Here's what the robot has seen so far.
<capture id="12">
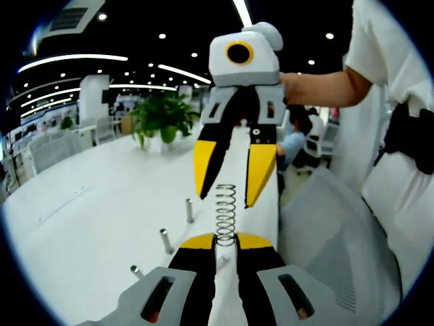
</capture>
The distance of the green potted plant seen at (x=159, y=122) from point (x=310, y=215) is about 0.634 m.
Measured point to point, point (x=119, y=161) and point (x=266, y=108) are 0.676 m apart.
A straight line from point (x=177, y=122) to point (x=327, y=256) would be 0.705 m long.
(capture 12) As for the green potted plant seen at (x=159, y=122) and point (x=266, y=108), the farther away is the green potted plant seen at (x=159, y=122).
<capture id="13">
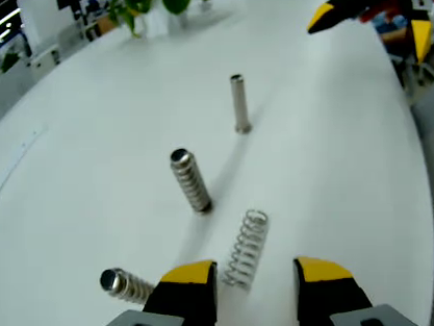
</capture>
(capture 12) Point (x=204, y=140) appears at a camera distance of 0.126 m.
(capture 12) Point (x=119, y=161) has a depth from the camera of 0.552 m.
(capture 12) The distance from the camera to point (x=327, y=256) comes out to 0.148 m.
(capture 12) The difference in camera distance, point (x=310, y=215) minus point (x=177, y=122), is -0.397 m.
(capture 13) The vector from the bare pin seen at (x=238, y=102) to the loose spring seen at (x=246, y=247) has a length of 0.120 m.
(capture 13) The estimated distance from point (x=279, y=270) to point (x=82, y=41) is 3.323 m.
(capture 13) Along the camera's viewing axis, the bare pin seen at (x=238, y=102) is 0.188 m out.
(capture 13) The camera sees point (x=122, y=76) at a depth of 0.381 m.
